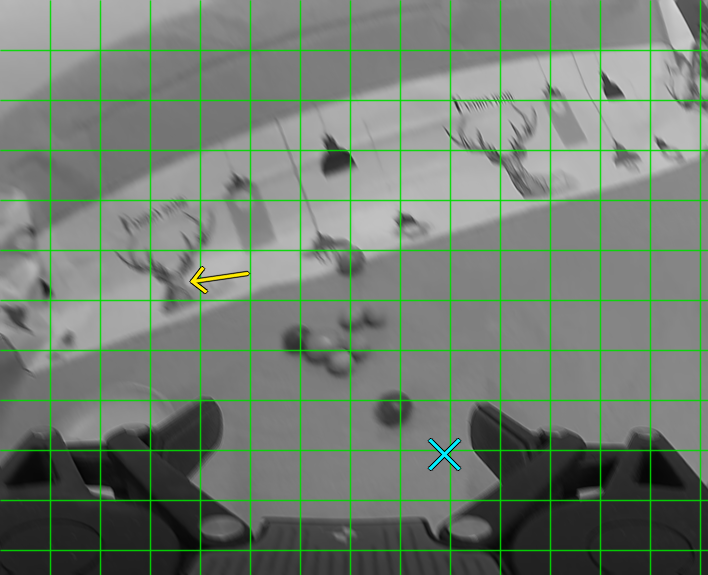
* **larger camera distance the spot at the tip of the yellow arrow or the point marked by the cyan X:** The spot at the tip of the yellow arrow.
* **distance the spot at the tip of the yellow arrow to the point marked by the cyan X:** 492 millimetres.
